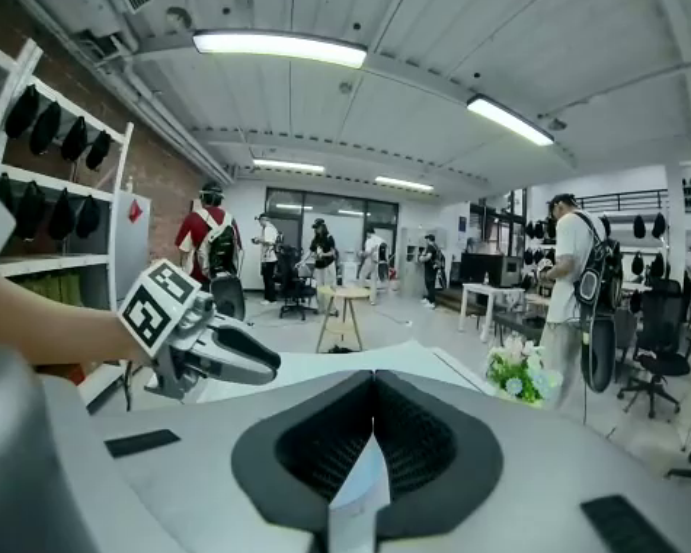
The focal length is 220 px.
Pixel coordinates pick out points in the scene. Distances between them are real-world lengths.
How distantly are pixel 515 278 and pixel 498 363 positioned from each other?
3.102 m

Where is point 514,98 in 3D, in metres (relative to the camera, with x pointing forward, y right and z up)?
(1.488, 1.705, 1.856)

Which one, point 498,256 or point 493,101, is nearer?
point 493,101

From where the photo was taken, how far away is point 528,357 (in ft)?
1.296

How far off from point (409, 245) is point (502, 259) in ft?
8.180

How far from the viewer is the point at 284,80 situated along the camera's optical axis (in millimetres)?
1880

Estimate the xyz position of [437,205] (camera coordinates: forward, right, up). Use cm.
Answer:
(484.5, 217.5, 169.1)

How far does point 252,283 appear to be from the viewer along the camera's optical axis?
5054 mm

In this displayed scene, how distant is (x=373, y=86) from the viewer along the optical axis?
6.132ft

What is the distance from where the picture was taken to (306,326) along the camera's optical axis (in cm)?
326.3

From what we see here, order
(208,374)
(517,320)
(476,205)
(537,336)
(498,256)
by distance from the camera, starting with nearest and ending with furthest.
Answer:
(208,374)
(537,336)
(517,320)
(498,256)
(476,205)

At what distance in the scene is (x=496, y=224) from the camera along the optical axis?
440.5cm

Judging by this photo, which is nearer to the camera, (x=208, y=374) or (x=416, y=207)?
(x=208, y=374)

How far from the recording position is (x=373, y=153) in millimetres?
3440

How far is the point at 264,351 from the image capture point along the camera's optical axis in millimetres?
287

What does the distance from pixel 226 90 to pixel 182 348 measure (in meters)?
3.146

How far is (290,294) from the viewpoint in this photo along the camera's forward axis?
3617 mm

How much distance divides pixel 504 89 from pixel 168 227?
4.741 metres

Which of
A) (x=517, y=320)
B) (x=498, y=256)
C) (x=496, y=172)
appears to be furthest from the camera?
(x=496, y=172)

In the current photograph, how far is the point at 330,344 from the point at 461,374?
2.171m

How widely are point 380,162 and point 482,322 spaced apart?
131.62 inches

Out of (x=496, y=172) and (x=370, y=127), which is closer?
(x=370, y=127)

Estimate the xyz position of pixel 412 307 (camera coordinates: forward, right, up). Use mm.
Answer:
(4491, 1395, -670)
